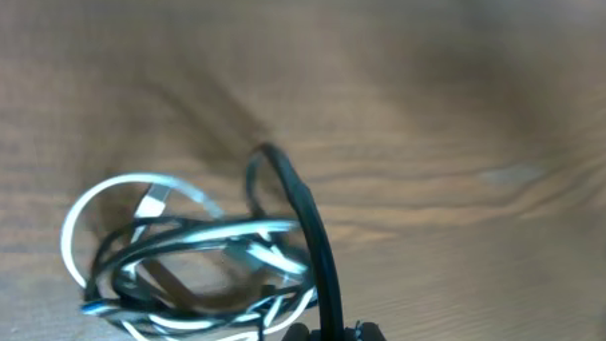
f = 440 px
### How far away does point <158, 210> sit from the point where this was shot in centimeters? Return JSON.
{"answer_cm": 29.7}

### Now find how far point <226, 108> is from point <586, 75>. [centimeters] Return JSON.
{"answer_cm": 41.7}

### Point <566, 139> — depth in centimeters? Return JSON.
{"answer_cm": 45.5}

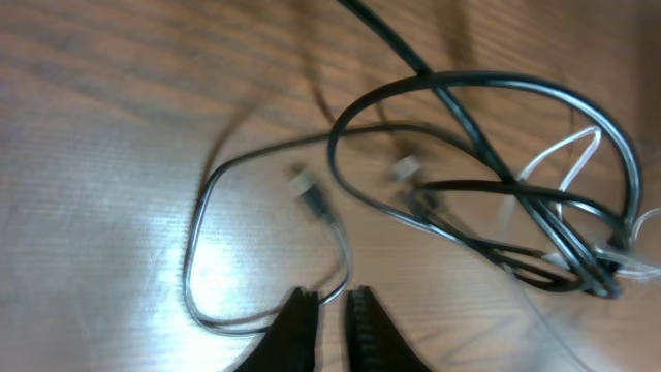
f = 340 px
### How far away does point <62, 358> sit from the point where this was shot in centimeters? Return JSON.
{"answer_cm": 20.6}

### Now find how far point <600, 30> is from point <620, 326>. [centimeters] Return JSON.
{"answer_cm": 51.6}

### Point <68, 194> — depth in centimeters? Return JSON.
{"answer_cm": 17.6}

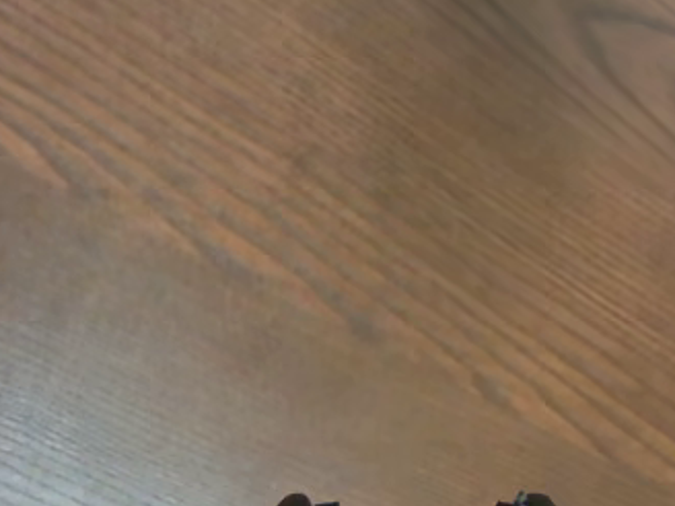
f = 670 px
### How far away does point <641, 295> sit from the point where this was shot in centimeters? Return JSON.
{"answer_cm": 41.6}

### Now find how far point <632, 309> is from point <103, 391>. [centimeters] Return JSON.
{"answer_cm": 31.8}

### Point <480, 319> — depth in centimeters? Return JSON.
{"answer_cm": 39.4}

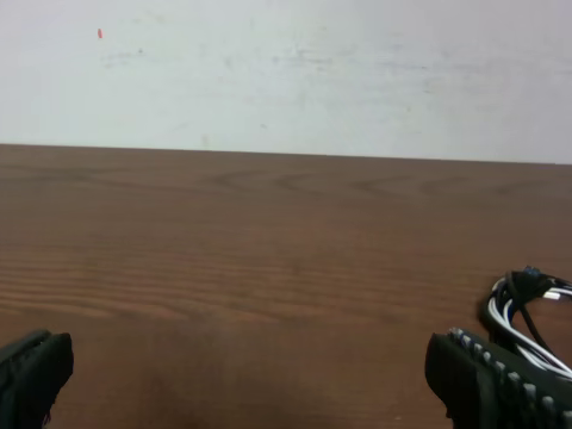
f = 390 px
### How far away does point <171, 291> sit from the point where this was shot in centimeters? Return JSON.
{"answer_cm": 34.0}

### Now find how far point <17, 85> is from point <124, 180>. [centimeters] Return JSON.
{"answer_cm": 23.4}

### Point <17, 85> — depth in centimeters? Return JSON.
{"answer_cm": 53.7}

